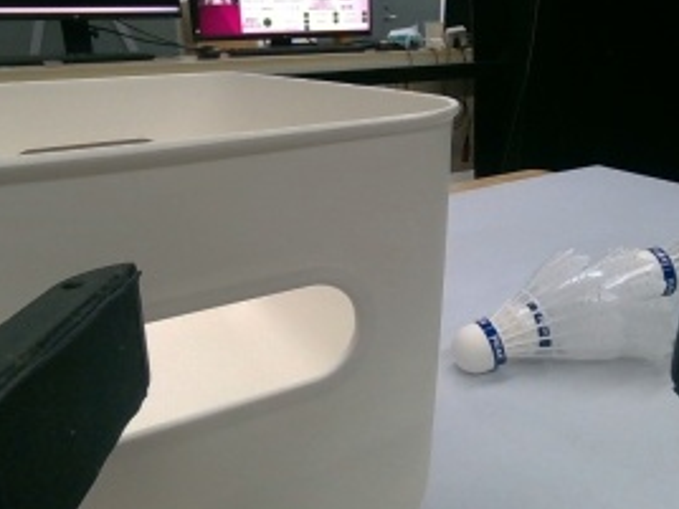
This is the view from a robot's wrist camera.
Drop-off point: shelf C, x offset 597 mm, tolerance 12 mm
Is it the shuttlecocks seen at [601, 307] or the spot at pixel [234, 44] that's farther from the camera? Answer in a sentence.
Between the spot at pixel [234, 44] and the shuttlecocks seen at [601, 307], the one that lies farther from the camera is the spot at pixel [234, 44].
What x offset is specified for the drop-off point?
597 mm
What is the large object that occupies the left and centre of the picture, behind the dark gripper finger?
It is a white bin with an oval handle opening in its side.
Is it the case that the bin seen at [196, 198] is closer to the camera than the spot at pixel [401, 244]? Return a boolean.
True
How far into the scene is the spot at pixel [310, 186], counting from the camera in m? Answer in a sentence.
Measured from the camera, the spot at pixel [310, 186] is 0.124 meters away.
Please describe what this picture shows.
The picture shows a white container with a handle opening beside some items on a pale tabletop, with dark gripper parts at the edges and computer screens in the background.
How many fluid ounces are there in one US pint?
16 fluid ounces
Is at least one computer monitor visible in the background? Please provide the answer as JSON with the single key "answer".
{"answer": "yes"}
